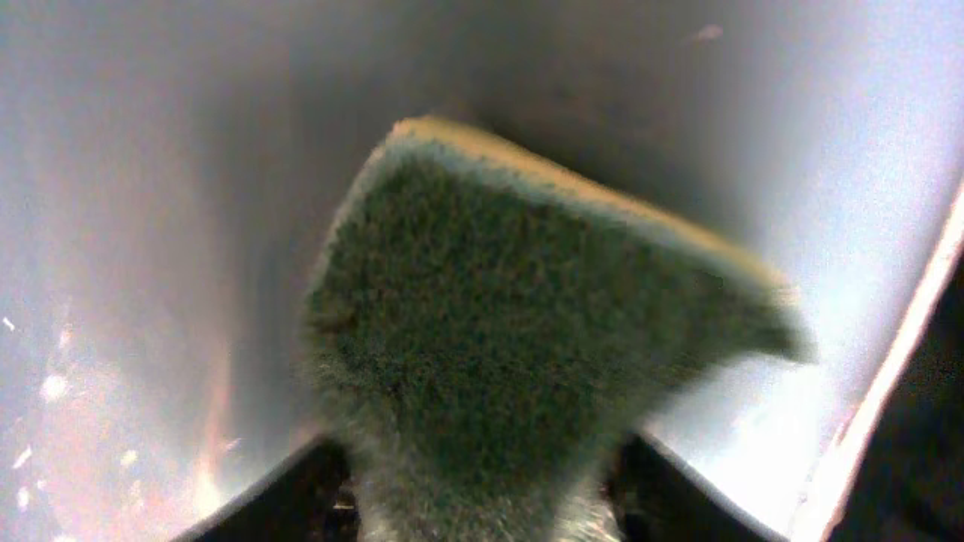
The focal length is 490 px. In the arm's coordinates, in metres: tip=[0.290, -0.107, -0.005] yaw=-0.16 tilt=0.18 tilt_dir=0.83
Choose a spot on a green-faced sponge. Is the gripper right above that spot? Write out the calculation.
Green-faced sponge: pixel (512, 331)
Spot straight below the gripper: (480, 444)
Gap right in the image ≈ 0.003 m
Gap up in the image ≈ 0.029 m
Image right, in the arm's axes = (cos(yaw), sin(yaw)) = (cos(-0.16), sin(-0.16)) = (0.987, -0.159)
Image up, in the arm's axes = (-sin(yaw), cos(yaw)) = (0.159, 0.987)
Move = gap right × image right + gap up × image up = 0.003 × (0.987, -0.159) + 0.029 × (0.159, 0.987) = (0.008, 0.028) m
New position = tip + move = (0.290, -0.107) + (0.008, 0.028) = (0.298, -0.079) m
Distance to move = √(0.008² + 0.028²) = 0.029 m
Lined up (within 0.02 m)? 0.029 ≥ 0.02, so no
